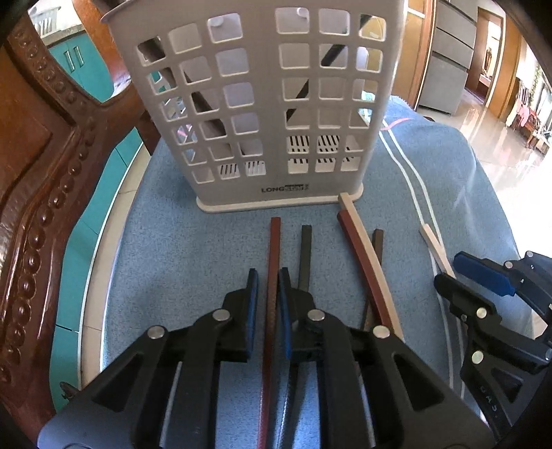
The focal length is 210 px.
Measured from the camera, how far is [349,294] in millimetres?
161

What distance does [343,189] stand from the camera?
20.1cm

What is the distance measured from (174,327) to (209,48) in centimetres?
20.6

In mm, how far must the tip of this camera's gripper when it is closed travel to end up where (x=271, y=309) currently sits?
42

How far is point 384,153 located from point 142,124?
35.0 centimetres

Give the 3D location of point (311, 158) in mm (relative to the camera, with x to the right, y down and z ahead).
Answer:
(37, -55, 170)

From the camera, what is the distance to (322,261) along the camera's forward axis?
0.180 meters

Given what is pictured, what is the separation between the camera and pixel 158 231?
0.627 feet

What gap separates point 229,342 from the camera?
2.82 inches

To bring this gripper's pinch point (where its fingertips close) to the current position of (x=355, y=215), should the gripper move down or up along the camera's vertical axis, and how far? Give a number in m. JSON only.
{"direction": "up", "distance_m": 0.043}

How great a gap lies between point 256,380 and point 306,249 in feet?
0.391

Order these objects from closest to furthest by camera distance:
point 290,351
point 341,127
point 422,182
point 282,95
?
point 290,351 < point 282,95 < point 341,127 < point 422,182

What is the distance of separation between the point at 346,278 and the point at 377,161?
15.2 centimetres

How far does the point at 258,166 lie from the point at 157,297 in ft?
0.490

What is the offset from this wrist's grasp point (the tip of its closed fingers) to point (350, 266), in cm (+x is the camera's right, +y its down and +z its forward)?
(7.4, 0.3, 4.4)

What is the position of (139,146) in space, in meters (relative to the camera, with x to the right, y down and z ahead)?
(-0.919, -0.556, 1.262)

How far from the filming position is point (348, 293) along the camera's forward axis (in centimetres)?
16.2

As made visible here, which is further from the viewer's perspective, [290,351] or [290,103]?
[290,103]

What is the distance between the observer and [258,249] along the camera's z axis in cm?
19.2

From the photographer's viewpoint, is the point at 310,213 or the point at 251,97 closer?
the point at 251,97

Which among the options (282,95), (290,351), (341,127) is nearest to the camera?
(290,351)

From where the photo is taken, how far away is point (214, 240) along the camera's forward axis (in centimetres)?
20.0

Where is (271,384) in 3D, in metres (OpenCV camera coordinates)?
(0.004, 0.120, 0.126)

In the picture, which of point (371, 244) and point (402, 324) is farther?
point (371, 244)

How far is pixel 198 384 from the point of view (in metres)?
0.048

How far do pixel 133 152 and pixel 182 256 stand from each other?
4.682ft

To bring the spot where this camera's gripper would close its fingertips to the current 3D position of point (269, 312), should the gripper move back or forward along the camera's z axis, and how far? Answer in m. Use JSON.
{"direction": "forward", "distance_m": 0.025}
